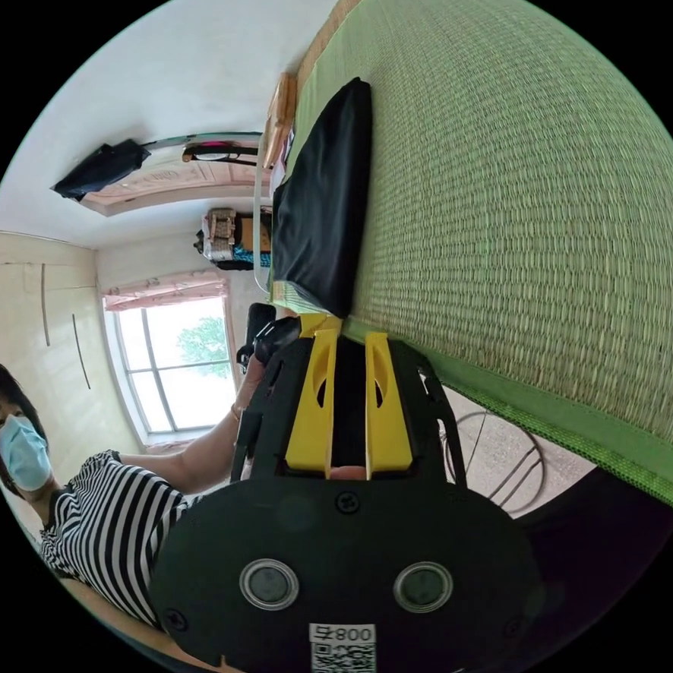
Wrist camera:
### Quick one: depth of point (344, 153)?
0.224 m

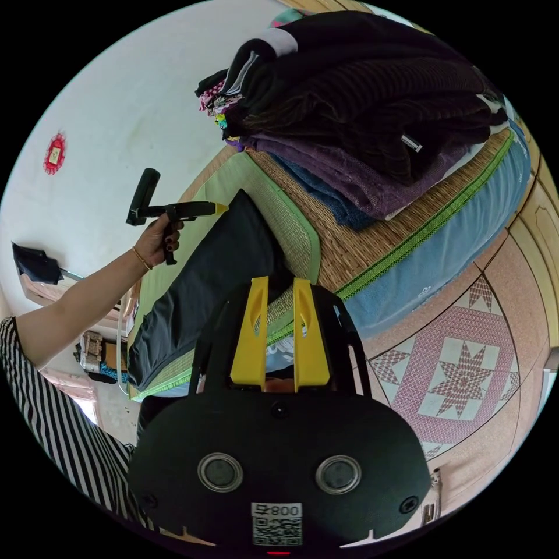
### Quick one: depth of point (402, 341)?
0.687 m

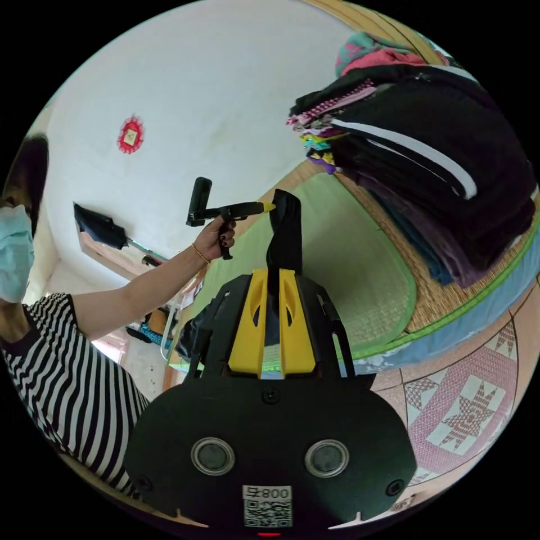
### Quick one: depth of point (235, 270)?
0.819 m

